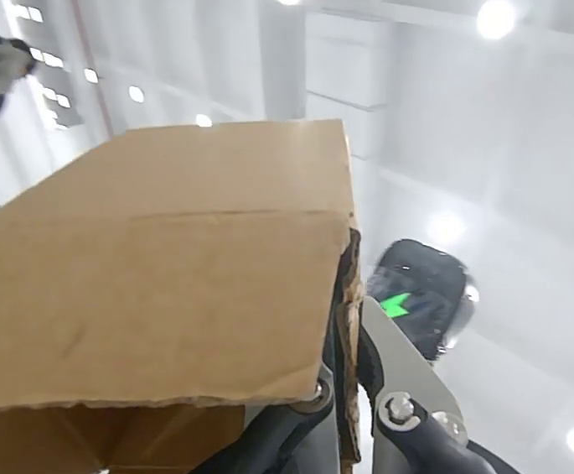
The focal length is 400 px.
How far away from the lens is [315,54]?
508.0 cm

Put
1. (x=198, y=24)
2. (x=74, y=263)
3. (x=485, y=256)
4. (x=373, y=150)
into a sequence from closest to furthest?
(x=74, y=263) < (x=485, y=256) < (x=373, y=150) < (x=198, y=24)

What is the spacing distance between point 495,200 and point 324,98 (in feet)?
7.86

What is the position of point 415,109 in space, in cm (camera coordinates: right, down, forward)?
(142.2, -141.7, 455.2)

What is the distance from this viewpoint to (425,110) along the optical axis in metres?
4.48

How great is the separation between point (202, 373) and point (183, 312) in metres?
0.01

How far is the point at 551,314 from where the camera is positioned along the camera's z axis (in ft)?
13.25

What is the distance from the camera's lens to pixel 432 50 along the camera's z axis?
4257 millimetres

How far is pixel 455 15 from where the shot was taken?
13.243 feet

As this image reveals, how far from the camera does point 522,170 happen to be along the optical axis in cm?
396.2

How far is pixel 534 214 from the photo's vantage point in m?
3.98

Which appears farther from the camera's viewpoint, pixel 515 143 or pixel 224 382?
pixel 515 143

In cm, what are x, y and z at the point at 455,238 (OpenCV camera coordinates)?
(198.7, -0.4, 459.5)

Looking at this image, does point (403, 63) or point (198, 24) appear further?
point (198, 24)

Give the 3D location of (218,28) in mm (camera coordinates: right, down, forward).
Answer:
(-846, -2610, 5687)

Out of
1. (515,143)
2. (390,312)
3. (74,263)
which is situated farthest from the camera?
(515,143)

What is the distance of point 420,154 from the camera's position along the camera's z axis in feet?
15.29

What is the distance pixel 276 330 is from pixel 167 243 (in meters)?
0.03

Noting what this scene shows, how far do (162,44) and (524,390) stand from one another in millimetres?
6845

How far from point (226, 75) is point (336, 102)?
1659 mm

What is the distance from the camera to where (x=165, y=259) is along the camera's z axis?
0.08 m

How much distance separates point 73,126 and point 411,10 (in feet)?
19.34
